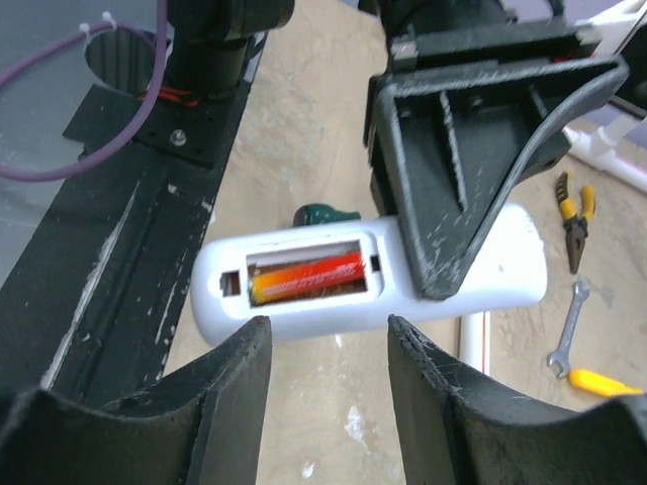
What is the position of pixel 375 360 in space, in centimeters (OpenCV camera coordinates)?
(4.2, 9.4, 35.0)

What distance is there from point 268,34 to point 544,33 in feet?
1.309

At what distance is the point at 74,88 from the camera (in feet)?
1.224

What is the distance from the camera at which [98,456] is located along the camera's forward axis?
0.043 metres

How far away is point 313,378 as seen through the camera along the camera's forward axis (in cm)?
32.4

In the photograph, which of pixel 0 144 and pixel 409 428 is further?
pixel 0 144

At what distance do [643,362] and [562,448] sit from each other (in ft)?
1.813

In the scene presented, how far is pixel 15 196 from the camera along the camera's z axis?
1.017 ft

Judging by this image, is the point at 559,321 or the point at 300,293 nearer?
the point at 300,293

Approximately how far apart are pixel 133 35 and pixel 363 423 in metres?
0.409

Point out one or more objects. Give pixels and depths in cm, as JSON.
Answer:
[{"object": "remote", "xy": [365, 274], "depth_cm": 16.7}]

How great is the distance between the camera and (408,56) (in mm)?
166

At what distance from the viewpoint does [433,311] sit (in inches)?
6.61

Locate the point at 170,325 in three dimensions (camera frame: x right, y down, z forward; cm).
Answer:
(-10.6, 5.8, 30.7)

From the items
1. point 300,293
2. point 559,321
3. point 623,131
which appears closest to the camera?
point 300,293

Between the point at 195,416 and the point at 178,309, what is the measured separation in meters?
0.264

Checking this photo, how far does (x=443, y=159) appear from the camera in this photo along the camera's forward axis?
0.564 feet

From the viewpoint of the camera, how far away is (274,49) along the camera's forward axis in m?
0.499
